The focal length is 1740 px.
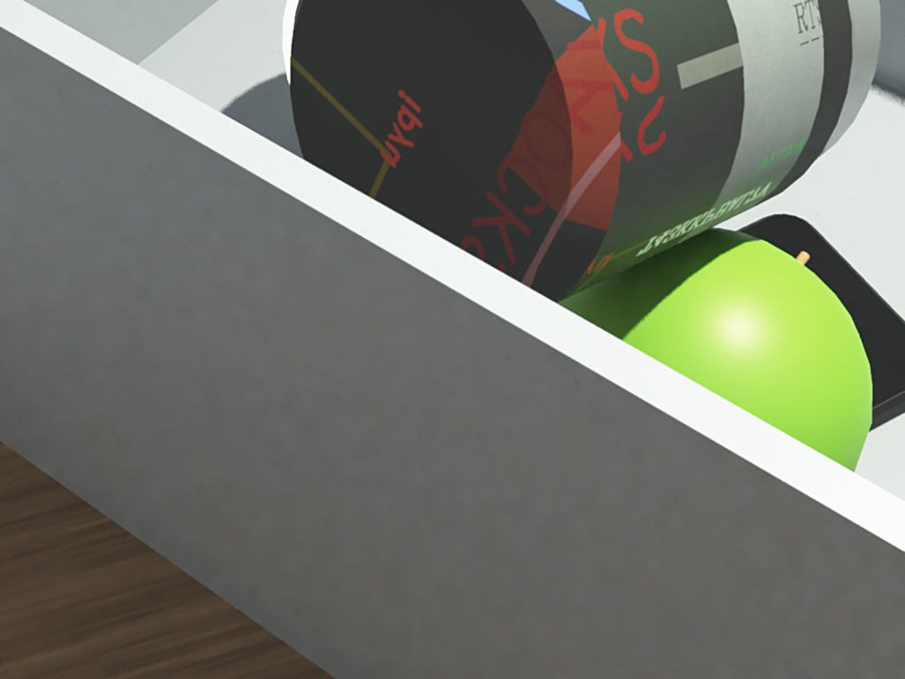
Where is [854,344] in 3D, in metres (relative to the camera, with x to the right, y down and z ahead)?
(0.087, 0.001, 0.378)

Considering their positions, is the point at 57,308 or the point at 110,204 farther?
the point at 57,308

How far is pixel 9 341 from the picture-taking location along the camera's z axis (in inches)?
15.70

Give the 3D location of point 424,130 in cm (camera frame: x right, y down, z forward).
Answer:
(-0.5, -3.9, 32.8)

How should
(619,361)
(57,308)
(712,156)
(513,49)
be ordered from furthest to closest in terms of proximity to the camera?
1. (57,308)
2. (712,156)
3. (513,49)
4. (619,361)

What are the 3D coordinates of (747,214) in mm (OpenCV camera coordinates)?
(84, -36, 495)

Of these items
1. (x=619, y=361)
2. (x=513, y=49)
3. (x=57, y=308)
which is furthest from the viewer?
(x=57, y=308)

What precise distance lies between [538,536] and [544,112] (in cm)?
7.4

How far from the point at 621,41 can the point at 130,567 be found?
0.197 metres

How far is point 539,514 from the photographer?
292 millimetres

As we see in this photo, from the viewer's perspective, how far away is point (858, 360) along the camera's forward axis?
14.88 inches

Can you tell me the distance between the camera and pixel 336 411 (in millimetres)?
315

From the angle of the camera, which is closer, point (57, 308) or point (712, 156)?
point (712, 156)

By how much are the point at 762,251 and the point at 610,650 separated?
0.360 ft

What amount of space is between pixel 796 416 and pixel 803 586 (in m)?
0.111

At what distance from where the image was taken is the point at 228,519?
385 millimetres

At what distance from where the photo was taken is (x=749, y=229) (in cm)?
48.1

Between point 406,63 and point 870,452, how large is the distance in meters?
0.185

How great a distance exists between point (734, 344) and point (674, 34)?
7.5cm

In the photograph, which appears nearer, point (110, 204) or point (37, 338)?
point (110, 204)

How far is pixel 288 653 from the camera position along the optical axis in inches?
16.28

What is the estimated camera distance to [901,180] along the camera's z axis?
19.79 inches

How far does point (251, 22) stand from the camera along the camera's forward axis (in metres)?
0.546
